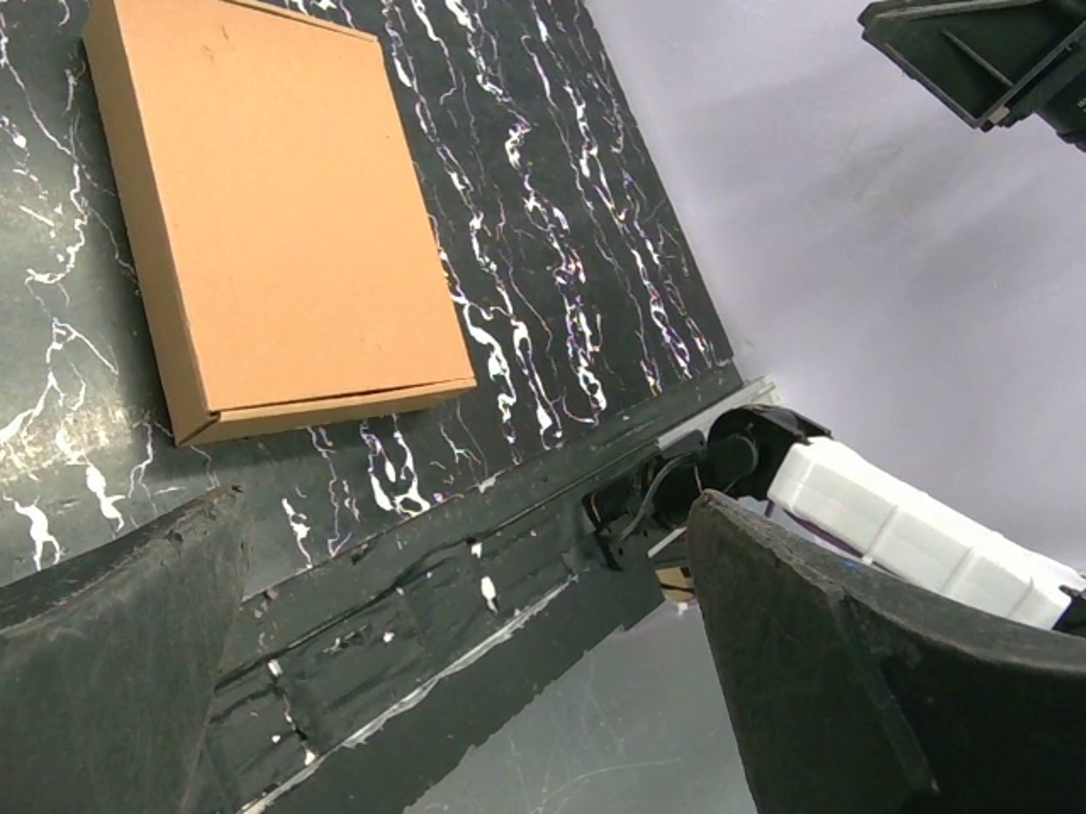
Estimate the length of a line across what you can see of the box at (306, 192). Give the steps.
True size ~ 18.7 cm
Edges: (129, 233), (412, 169)
Size in the image = sqrt((412 - 129)**2 + (233 - 169)**2) = 290 px
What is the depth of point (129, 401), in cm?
40.0
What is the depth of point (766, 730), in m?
0.109
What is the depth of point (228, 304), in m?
0.386
